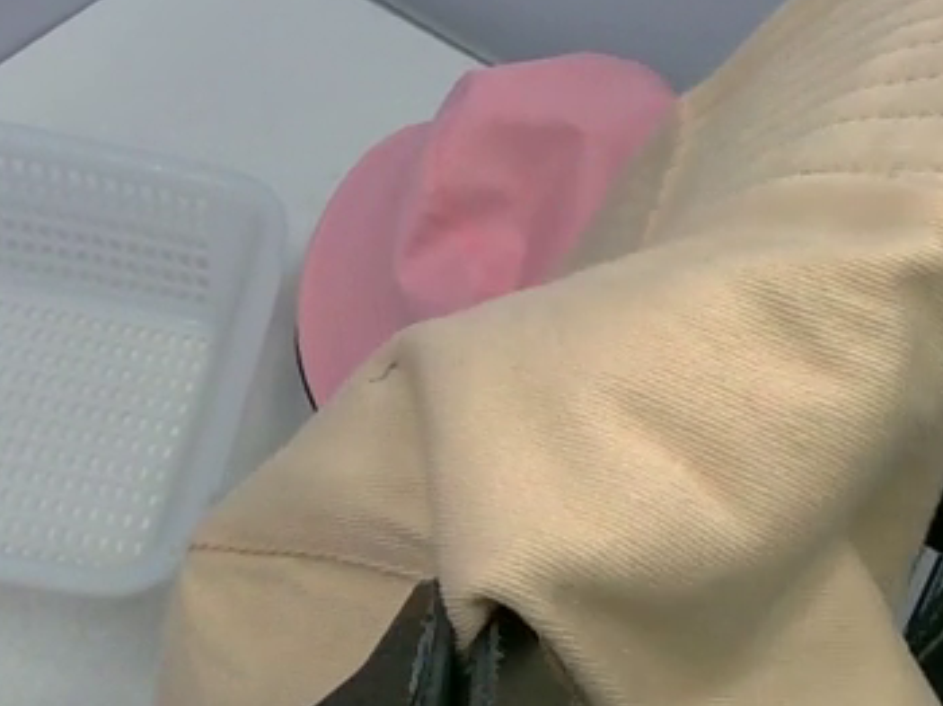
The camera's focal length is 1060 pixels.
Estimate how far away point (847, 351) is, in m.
0.134
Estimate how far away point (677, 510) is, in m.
0.132
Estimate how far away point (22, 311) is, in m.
0.644
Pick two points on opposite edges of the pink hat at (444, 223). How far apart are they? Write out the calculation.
True size ≈ 22.7 cm
Edge pixels: (298, 340), (642, 68)
Apparent size = sqrt((642 - 298)^2 + (340 - 68)^2) = 439 px
